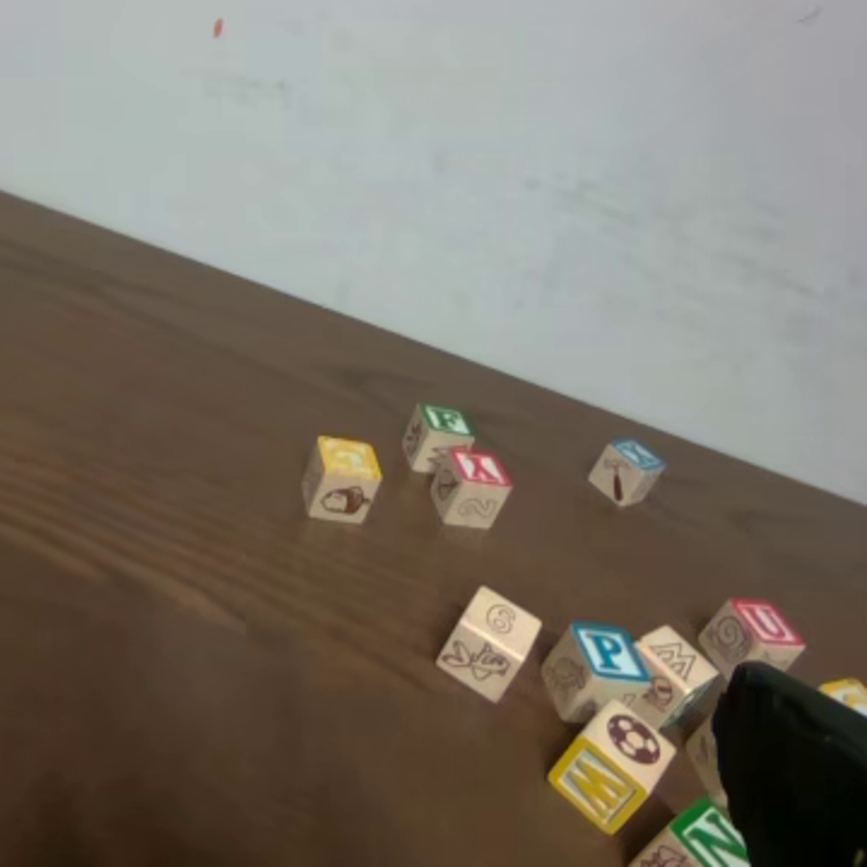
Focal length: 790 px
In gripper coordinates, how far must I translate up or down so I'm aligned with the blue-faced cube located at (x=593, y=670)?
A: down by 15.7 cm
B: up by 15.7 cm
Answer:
A
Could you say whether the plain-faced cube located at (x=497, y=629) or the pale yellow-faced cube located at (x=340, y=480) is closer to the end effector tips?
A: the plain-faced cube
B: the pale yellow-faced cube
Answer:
A
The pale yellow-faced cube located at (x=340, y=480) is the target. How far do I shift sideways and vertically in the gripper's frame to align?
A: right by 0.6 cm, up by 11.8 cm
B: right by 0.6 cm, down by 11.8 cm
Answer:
B
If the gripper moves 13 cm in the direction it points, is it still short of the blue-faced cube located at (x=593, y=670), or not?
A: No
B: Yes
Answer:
B
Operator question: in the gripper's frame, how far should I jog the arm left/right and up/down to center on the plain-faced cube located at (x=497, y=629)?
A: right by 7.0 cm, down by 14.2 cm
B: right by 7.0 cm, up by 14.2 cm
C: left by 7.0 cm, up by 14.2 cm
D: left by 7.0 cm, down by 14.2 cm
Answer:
A
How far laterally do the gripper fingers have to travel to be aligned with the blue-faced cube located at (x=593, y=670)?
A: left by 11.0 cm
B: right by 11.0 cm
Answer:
B
